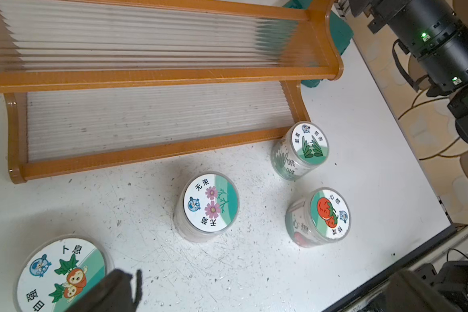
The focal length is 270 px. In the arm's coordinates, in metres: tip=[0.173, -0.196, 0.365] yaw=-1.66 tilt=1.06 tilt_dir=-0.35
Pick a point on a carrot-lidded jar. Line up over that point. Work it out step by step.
Carrot-lidded jar: pixel (62, 279)
Going straight down, the gripper lands at: (158, 297)
Error right in the image: about -0.107 m
Error up in the image: about 0.014 m
Image right, in the arm's axes = (cos(yaw), sin(yaw)) = (cos(-1.66), sin(-1.66)) = (-0.089, -0.996)
Image up, in the arm's axes = (-sin(yaw), cos(yaw)) = (0.996, -0.089)
Move = error right * image right + error up * image up = -0.107 * (-0.089, -0.996) + 0.014 * (0.996, -0.089) = (0.023, 0.105) m
New position = tip + move = (0.173, -0.196) + (0.023, 0.105) = (0.196, -0.091) m
Distance to move = sqrt(0.023^2 + 0.105^2) = 0.107 m
Lined up to begin with (within 0.02 m)? 0.107 >= 0.02, so no
